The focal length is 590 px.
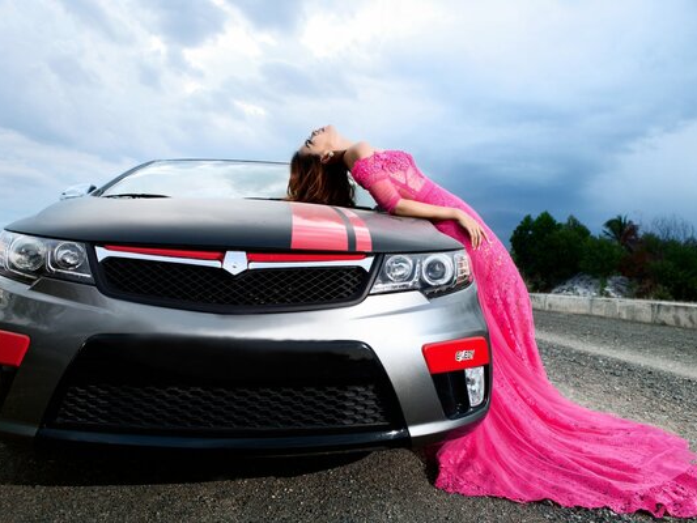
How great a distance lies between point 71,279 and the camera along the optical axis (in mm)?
1643

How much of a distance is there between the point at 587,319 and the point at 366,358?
8.58 metres

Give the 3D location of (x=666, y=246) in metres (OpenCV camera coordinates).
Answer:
(12.53, -0.59, 23.32)

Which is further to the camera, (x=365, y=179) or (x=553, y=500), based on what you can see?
(x=365, y=179)

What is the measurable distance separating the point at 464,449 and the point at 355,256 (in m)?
0.94

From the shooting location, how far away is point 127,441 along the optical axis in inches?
61.5

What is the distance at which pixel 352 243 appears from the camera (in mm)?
1742

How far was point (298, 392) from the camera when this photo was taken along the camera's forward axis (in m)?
1.62

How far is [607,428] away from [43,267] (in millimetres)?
2186

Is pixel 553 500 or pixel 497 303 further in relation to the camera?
pixel 497 303

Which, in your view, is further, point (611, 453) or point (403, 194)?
point (403, 194)

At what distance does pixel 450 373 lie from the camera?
5.70 ft

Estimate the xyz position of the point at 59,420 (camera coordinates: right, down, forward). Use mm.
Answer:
(-788, 433, 1599)

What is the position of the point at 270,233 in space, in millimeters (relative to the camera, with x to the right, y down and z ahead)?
(-228, -82, 1713)

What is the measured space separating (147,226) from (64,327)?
1.18ft

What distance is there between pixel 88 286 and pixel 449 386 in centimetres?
106

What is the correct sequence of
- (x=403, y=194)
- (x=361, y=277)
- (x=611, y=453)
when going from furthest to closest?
(x=403, y=194) → (x=611, y=453) → (x=361, y=277)

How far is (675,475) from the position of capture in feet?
6.89

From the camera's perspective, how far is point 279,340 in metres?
1.55

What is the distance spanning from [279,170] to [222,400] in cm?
184

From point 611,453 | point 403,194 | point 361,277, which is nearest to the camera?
point 361,277

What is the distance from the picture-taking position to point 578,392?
3.64 metres

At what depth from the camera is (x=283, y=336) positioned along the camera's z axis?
1555 millimetres
